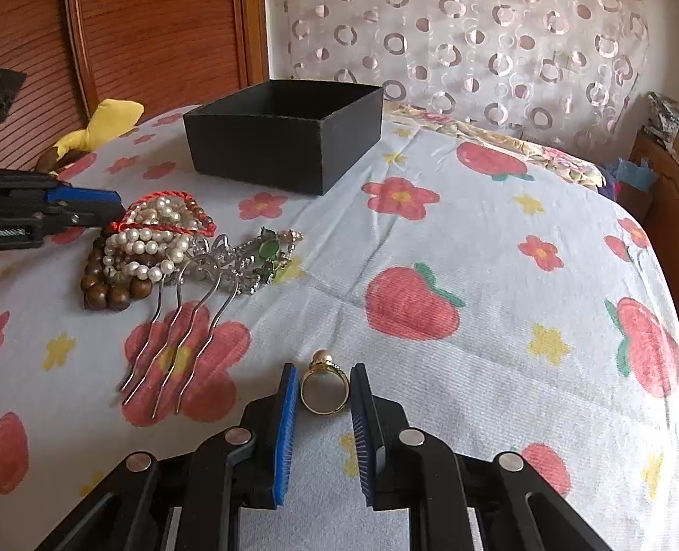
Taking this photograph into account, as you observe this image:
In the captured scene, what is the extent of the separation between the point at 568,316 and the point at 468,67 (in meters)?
1.990

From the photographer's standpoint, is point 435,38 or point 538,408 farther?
point 435,38

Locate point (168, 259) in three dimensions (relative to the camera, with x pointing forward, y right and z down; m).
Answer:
(0.157, -0.091, -0.010)

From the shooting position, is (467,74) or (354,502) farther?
(467,74)

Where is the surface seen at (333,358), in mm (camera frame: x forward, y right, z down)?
(138, -3, 36)

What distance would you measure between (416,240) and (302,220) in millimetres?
73

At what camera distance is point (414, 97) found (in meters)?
1.829

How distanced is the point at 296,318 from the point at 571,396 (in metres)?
0.143

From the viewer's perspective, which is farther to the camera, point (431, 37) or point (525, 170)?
point (431, 37)

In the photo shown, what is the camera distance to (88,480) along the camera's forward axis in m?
0.086

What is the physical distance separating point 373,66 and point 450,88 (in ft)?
1.662

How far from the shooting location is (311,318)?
154mm

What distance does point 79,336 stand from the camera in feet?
0.454

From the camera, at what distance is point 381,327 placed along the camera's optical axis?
150 mm

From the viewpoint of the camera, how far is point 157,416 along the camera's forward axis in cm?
11.3

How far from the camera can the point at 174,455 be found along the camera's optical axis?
0.103 metres

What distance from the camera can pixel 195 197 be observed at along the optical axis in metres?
0.233
